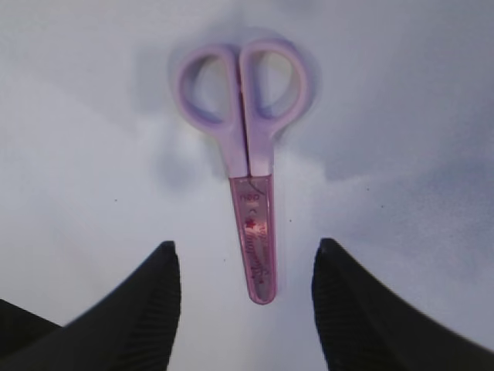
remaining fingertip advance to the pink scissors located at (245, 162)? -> roughly 1.8 inches
